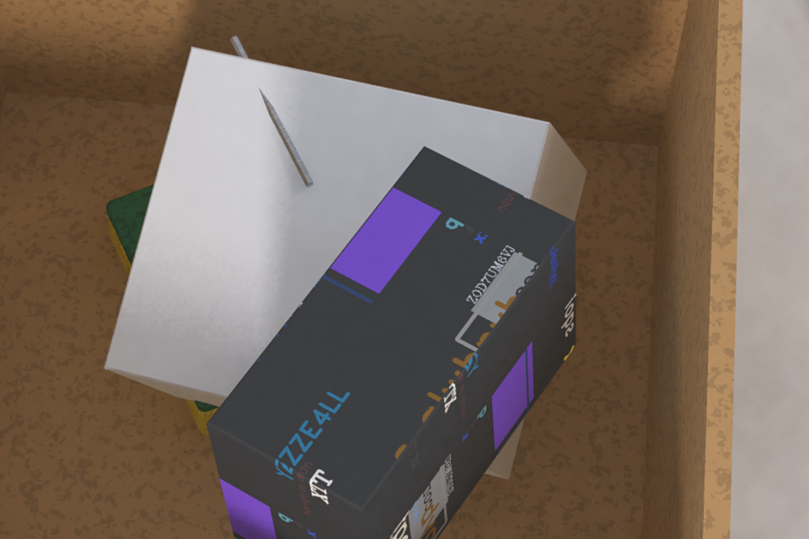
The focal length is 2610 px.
What distance is the surface at (71, 38) from the camera at?
1. 108.9 centimetres 2. 196.3 centimetres
-> 1. 108.9 centimetres
Depth reading at the surface at (55, 109)?
1. 112.7 centimetres 2. 230.9 centimetres
-> 1. 112.7 centimetres
Of the surface at (108, 314) and the box seen at (402, 365), which lies nearer to the camera?
1. the surface at (108, 314) 2. the box seen at (402, 365)
-> 2. the box seen at (402, 365)
Give me the range from the camera to the surface at (345, 215).
1. 221.8 centimetres 2. 95.0 centimetres 3. 145.2 centimetres 4. 338.8 centimetres
-> 2. 95.0 centimetres
the depth at the surface at (149, 462)?
1. 104.9 centimetres 2. 48.0 centimetres 3. 229.2 centimetres 4. 22.0 centimetres
-> 1. 104.9 centimetres
what's the real distance the surface at (217, 154) to the surface at (55, 109)
1. 85.5 centimetres 2. 39.6 centimetres 3. 18.4 centimetres
-> 3. 18.4 centimetres
Please tell me the depth of the surface at (217, 154) as seen from the camera.
1. 96.5 centimetres 2. 205.8 centimetres 3. 935.8 centimetres 4. 438.8 centimetres
-> 1. 96.5 centimetres
Tell me how far into the scene the surface at (573, 359) sits, measured from the camera.
1. 25.8 centimetres 2. 52.7 centimetres 3. 107.5 centimetres
-> 3. 107.5 centimetres
